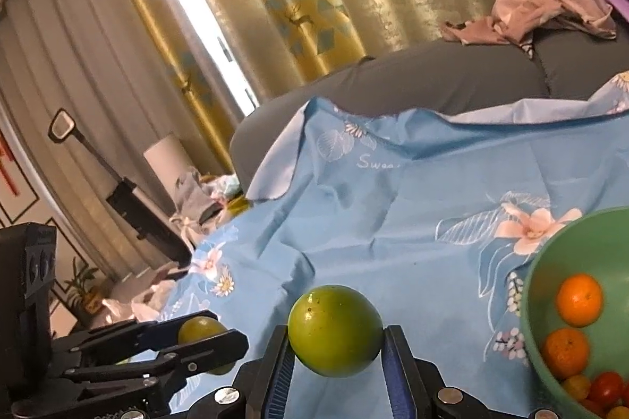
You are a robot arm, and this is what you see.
Looking from the camera, should the label 'the green fruit at (334, 325) is on the right of the orange at (579, 294)' be rejected?
Yes
From the camera's view, which side of the green fruit at (334, 325) should you push, left or right, to slide it away from the orange at (579, 294)?
Right
Sorting objects by depth in ascending order, with depth measured from the camera, which comes first, the green fruit at (334, 325) or the orange at (579, 294)?
The green fruit
